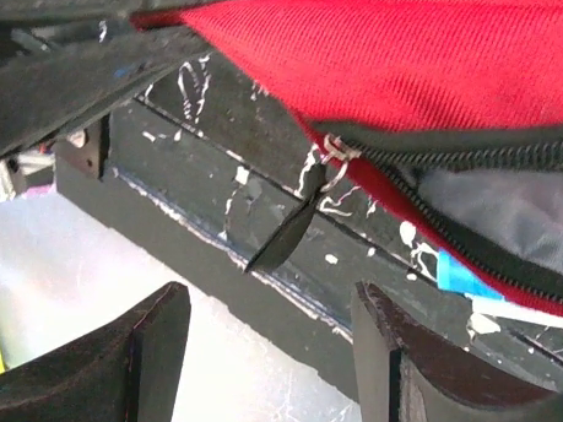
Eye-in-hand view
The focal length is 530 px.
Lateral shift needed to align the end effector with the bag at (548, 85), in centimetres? right: 6.1 cm
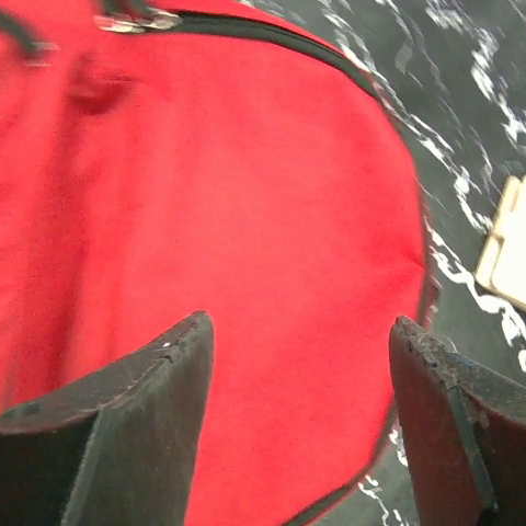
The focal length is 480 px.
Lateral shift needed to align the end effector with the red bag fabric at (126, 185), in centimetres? left: 9.8 cm
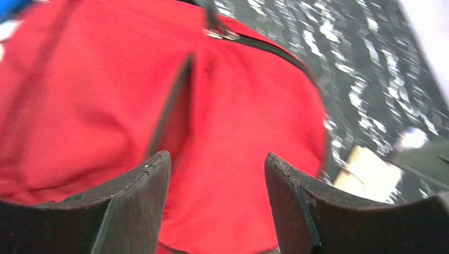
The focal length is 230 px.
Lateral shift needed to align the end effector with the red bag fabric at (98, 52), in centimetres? left: 13.5 cm
